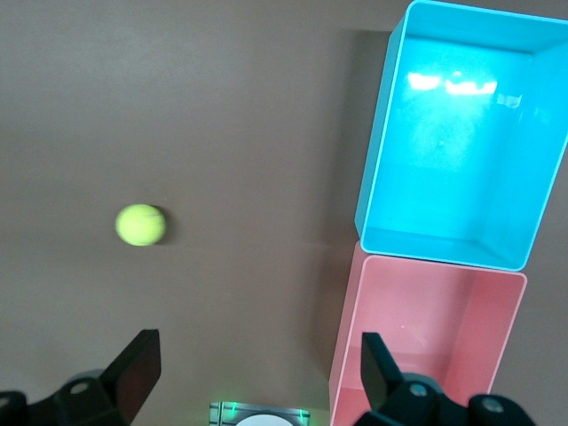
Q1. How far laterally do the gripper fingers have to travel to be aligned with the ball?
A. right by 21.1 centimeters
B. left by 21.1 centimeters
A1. B

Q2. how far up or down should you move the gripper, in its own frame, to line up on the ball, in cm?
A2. Up by 0.2 centimeters.

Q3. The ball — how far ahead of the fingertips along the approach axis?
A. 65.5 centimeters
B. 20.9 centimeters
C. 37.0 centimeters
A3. C

